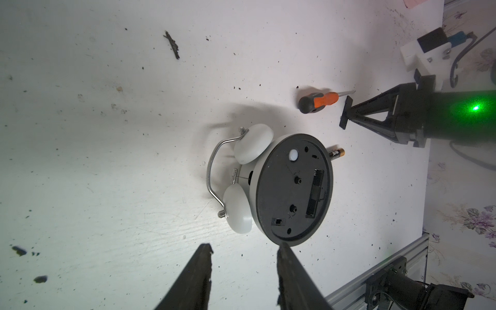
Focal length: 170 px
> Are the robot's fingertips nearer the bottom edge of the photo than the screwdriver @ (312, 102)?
Yes.
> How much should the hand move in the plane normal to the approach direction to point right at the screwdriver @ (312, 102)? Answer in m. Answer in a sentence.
To line the gripper up with the screwdriver @ (312, 102) in its own frame, it should move 0.092m to the right and 0.039m up.
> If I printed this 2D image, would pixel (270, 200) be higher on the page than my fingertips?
Yes.
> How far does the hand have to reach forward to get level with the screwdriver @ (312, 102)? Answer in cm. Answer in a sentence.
Ignoring sideways offset, the screwdriver @ (312, 102) is ahead of the fingertips along the tool axis by 17.6cm.
